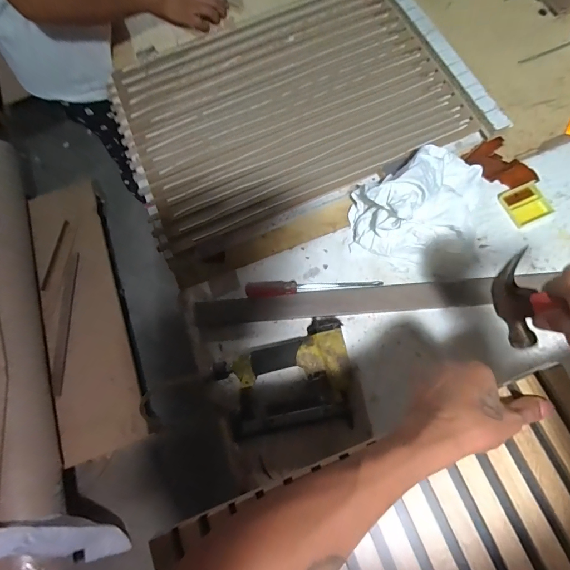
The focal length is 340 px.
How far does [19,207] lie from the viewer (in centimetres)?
139.4

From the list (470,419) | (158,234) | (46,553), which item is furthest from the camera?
(46,553)

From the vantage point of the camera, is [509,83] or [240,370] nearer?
[240,370]

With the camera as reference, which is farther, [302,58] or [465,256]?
[302,58]

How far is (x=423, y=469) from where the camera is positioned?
0.269 meters

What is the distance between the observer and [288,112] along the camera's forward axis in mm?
645

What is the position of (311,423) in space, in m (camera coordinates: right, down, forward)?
(0.039, 0.200, 0.487)

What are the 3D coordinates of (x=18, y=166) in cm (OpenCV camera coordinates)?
(-113.5, -50.6, 143.6)

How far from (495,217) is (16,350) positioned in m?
1.454

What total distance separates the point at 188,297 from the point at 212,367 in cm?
12.8

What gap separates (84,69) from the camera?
2.330ft

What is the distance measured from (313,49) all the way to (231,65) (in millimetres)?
167

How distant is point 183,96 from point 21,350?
107.3cm

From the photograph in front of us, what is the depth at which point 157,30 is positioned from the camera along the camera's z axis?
0.751 meters

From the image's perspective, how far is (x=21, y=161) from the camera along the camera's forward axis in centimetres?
145.9

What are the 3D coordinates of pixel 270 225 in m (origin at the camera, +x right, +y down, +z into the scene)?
(-0.025, -0.104, 0.590)

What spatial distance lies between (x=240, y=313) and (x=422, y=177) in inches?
13.70

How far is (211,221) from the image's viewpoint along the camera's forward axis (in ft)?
1.935

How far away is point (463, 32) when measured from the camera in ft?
2.288

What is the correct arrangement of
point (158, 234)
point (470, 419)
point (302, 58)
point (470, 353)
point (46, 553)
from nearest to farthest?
1. point (470, 419)
2. point (470, 353)
3. point (158, 234)
4. point (302, 58)
5. point (46, 553)

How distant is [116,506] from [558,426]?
1480mm

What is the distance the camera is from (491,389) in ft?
0.997

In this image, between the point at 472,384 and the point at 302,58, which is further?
the point at 302,58
